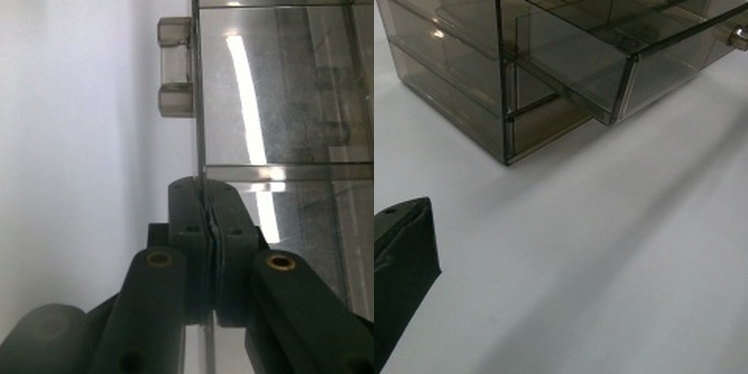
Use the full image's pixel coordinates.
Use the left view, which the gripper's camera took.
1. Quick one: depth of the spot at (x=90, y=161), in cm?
The spot at (x=90, y=161) sits about 18.9 centimetres away.
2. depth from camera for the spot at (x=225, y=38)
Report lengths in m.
Around 0.206 metres.
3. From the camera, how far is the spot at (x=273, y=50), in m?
0.199 metres or so.
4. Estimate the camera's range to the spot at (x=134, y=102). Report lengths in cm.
Roughly 19.9 centimetres.
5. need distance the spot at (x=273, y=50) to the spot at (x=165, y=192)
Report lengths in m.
Roughly 0.103 metres in a straight line.
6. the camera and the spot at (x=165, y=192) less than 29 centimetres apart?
yes
